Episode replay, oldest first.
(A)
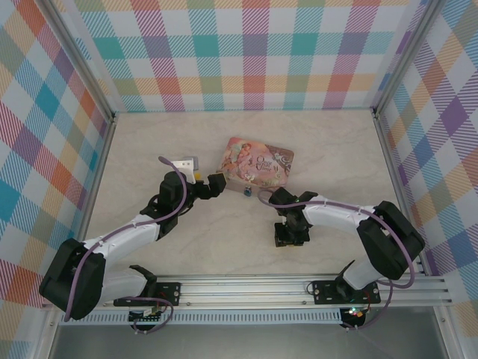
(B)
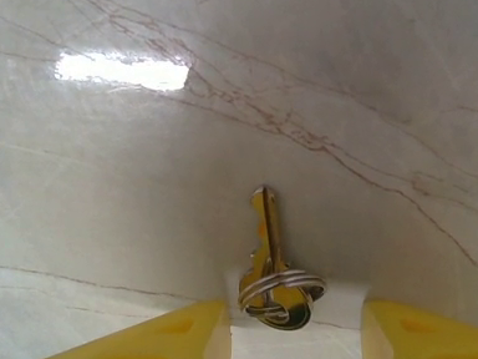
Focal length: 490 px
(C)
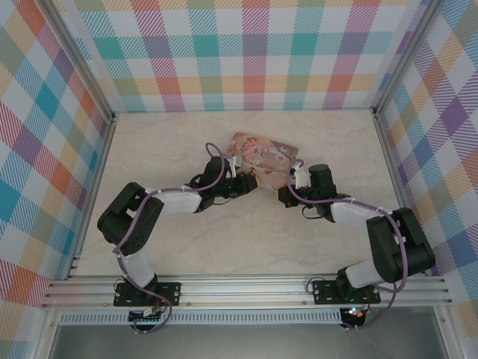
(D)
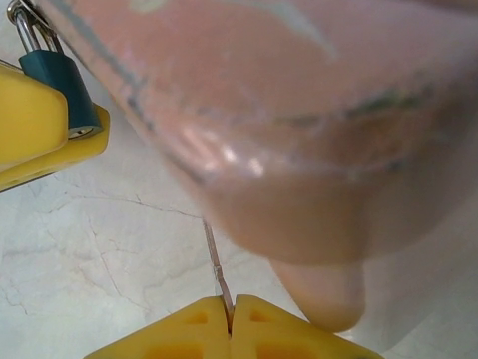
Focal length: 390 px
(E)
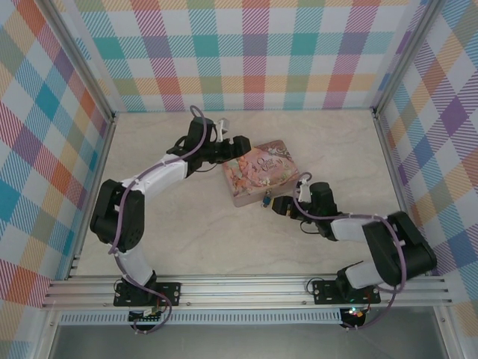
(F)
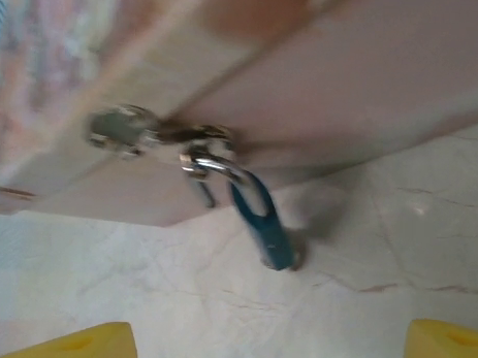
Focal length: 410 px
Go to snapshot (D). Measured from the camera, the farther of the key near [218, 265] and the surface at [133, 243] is the surface at [133, 243].
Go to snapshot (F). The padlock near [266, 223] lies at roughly 12.2 cm from the camera.
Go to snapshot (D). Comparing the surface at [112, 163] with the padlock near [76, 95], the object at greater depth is the surface at [112, 163].
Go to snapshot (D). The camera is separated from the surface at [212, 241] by 18.8 cm.
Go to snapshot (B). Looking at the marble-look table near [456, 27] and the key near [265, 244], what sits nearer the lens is the marble-look table.
